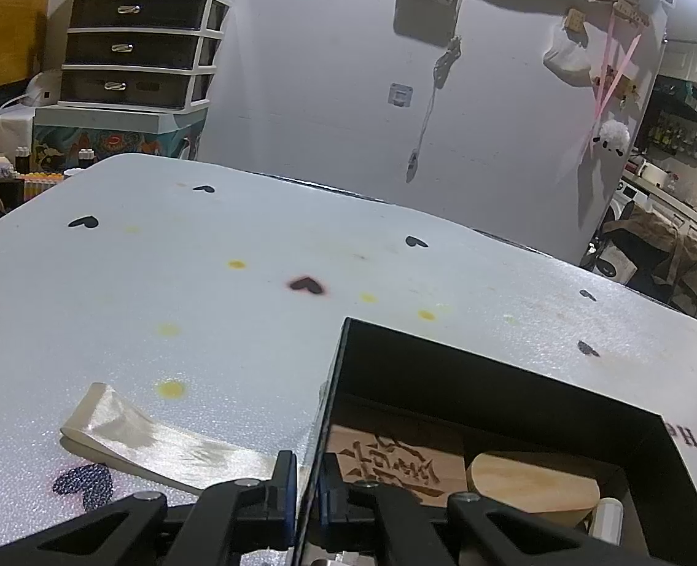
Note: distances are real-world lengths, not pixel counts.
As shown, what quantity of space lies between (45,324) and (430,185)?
1062mm

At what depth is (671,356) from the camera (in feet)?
1.59

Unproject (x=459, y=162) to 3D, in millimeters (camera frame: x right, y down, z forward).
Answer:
(290, -319, 1153)

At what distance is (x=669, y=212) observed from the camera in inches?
83.74

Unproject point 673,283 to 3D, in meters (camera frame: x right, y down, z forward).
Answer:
(0.985, -0.043, 1.134)

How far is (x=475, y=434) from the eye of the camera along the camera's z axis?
0.743ft

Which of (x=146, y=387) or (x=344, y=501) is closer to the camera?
(x=344, y=501)

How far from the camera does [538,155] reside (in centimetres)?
112.5

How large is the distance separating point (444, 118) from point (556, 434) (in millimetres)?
1023

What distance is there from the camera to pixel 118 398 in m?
0.20

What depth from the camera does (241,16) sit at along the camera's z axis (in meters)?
0.99

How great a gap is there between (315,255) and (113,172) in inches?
11.43

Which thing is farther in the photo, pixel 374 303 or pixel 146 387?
pixel 374 303

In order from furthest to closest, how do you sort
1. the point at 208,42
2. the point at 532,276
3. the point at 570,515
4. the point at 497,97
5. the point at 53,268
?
the point at 497,97, the point at 208,42, the point at 532,276, the point at 53,268, the point at 570,515

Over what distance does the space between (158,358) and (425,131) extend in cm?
102.5

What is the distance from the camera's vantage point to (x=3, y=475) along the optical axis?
14.6 cm

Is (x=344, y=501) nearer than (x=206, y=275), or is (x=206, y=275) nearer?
(x=344, y=501)

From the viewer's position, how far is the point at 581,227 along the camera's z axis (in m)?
1.20

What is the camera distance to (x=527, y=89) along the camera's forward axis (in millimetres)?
1048

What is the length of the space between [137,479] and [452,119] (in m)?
1.12

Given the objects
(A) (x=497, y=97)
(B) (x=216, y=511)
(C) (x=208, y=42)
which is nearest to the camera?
(B) (x=216, y=511)

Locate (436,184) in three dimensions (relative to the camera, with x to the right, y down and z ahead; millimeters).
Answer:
(232, -263, 1180)

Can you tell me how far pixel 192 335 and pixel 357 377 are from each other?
0.12 m
